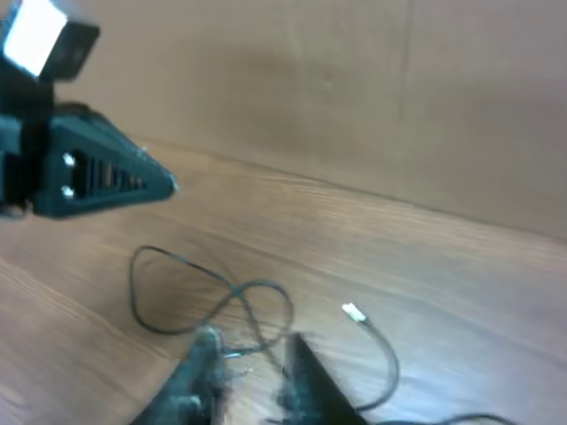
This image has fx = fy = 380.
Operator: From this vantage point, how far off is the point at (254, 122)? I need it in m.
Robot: 0.648 metres
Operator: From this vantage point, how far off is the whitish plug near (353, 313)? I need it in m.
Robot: 0.564 metres
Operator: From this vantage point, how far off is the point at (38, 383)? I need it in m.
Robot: 0.595 metres
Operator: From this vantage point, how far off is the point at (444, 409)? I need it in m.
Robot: 0.479 metres
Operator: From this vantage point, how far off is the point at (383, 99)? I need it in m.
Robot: 0.496 metres
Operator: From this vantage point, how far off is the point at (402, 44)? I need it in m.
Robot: 0.423 metres
